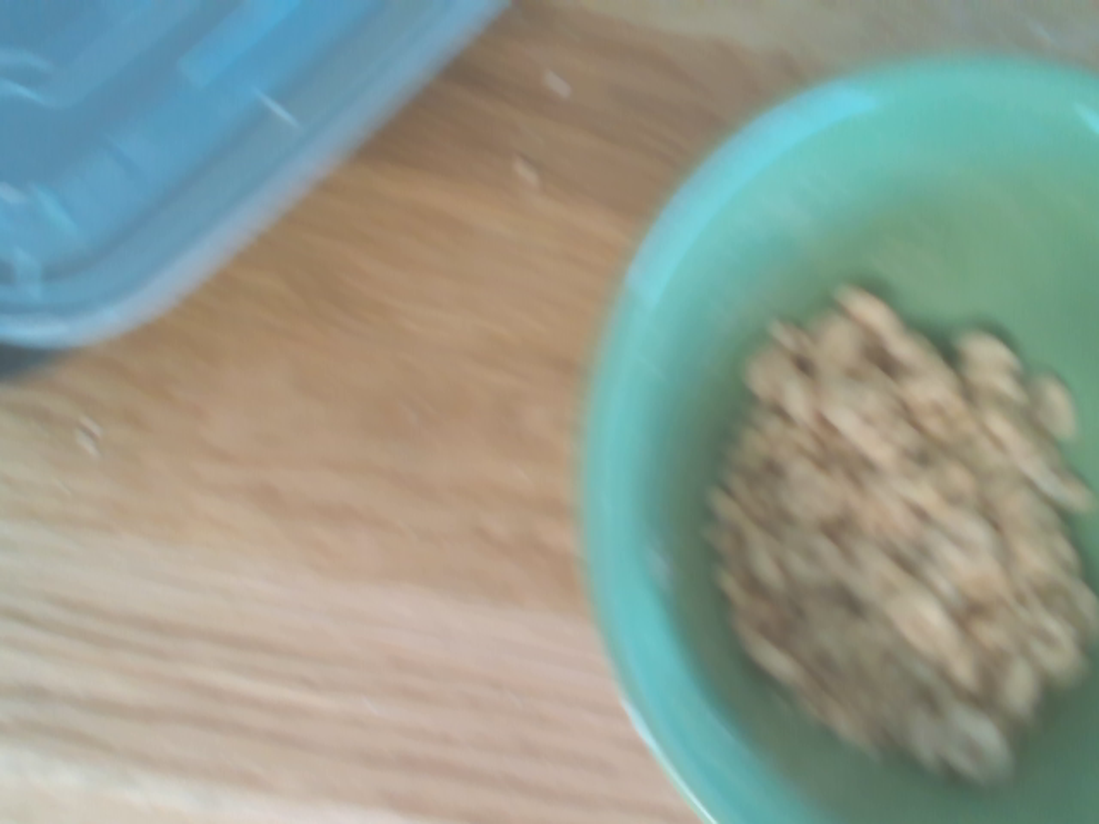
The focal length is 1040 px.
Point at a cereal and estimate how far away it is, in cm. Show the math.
Pixel: (902, 591)
Endpoints: (854, 743), (969, 333)
Size in the image = √((969 − 854)² + (743 − 333)²) = 426 px
Actual size ≈ 10.2 cm
Distance = focal length × actual size / size in the image = 1040 × 10.2 / 426 = 24.9 cm
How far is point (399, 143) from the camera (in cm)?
25.5
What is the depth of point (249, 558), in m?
0.240
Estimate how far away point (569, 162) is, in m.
0.258
